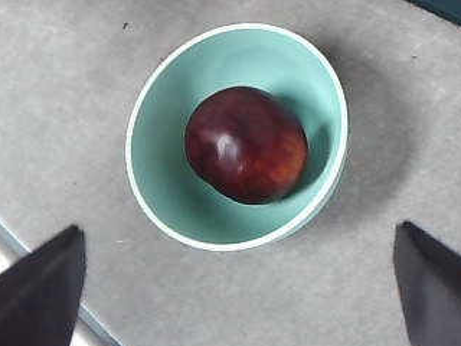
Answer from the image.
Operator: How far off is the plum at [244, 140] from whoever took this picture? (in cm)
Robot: The plum at [244, 140] lies at roughly 32.1 centimetres from the camera.
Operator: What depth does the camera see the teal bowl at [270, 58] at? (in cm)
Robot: In this image, the depth of the teal bowl at [270, 58] is roughly 35.9 centimetres.
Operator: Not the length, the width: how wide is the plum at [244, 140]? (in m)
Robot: The width of the plum at [244, 140] is 0.063 metres.
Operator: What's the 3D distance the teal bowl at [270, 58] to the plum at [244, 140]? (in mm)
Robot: The real-world distance between the teal bowl at [270, 58] and the plum at [244, 140] is approximately 59 millimetres.
